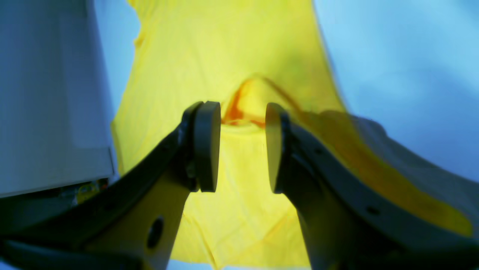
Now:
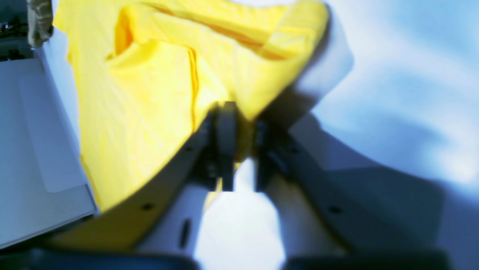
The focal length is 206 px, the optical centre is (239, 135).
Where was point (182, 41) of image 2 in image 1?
hidden
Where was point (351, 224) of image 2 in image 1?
on the gripper
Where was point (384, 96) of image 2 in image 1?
out of view
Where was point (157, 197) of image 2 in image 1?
on the gripper
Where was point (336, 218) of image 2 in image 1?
on the gripper
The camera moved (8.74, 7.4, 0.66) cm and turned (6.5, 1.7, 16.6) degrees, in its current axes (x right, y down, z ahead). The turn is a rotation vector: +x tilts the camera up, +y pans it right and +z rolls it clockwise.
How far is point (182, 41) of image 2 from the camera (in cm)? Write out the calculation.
Match in image 1: hidden, so can't triangulate
Depth ~ 13.9 cm
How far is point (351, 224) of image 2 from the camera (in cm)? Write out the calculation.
Match in image 1: it moves with the camera, so can't triangulate
Depth ~ 5.2 cm
